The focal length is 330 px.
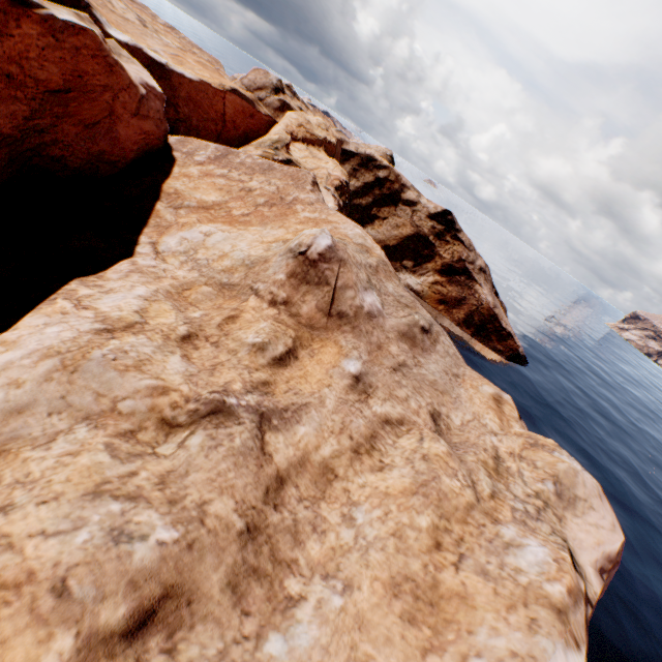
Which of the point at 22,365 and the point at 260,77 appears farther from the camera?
the point at 260,77

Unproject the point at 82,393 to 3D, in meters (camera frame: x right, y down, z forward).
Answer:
(-5.95, 1.50, 7.92)

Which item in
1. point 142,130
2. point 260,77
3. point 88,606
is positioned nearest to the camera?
point 88,606

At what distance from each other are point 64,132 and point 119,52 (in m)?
6.21

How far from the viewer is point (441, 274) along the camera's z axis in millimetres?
41375

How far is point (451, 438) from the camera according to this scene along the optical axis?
11.2 meters

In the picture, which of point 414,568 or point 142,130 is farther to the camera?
point 142,130

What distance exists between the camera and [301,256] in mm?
12688

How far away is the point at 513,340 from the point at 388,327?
34.2 m

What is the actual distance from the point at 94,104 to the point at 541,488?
22342 mm

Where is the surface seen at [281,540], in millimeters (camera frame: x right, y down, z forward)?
(-1074, 4578, 7234)

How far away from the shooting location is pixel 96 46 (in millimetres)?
12750

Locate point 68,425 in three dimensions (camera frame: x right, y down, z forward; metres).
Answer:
(-5.87, 2.12, 7.41)

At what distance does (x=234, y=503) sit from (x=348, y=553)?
2.77 meters

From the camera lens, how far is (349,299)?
12.5 meters

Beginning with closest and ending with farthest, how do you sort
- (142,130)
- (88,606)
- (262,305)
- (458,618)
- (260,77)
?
(88,606) < (458,618) < (262,305) < (142,130) < (260,77)

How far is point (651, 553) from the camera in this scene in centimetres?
2492

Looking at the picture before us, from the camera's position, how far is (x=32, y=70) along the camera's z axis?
1103 cm

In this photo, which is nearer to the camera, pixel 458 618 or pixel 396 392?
pixel 458 618

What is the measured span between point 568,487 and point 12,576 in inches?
514

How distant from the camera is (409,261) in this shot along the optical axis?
42.3 meters

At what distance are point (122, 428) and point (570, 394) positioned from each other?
170 ft

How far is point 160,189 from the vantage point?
56.3ft
